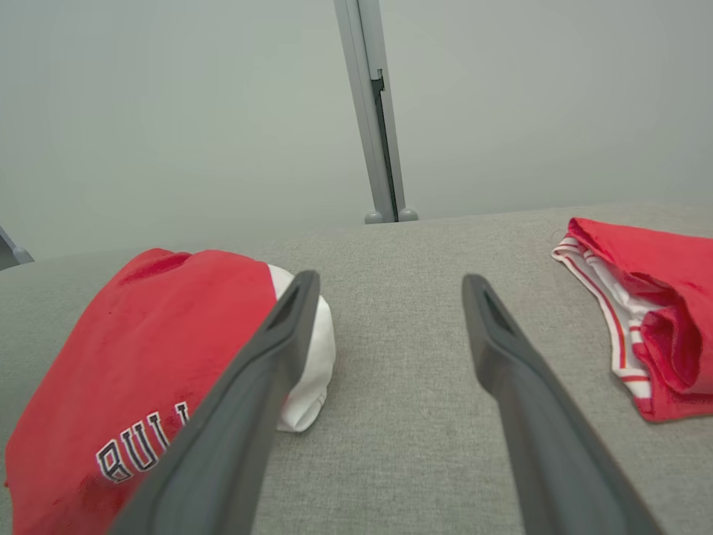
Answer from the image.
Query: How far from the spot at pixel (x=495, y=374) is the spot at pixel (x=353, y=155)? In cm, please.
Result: 64.2 cm.
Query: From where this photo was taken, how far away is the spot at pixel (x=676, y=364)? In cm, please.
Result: 17.6 cm.
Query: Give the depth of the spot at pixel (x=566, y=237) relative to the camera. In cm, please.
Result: 30.9 cm.
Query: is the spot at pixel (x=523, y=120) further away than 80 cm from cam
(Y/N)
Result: N.
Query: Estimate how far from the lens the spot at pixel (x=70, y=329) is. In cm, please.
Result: 36.6 cm.
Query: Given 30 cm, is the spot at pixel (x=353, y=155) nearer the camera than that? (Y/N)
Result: N.
